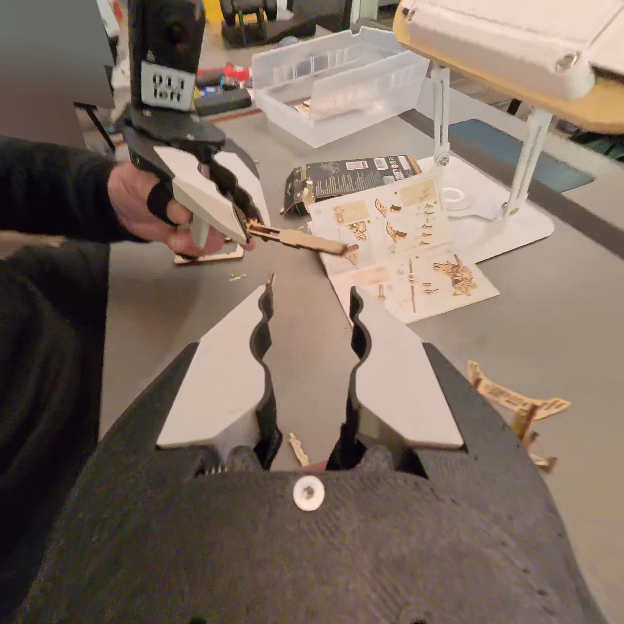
**Answer this for the image: point [192, 160] closer to the camera than the grey table @ [202, 304]? Answer yes or no.**
yes

**Of the two, point [445, 115] and point [587, 117], which is closest to the camera?**
point [587, 117]

**which one closer to camera, point [70, 226] or point [318, 438]?**
point [318, 438]

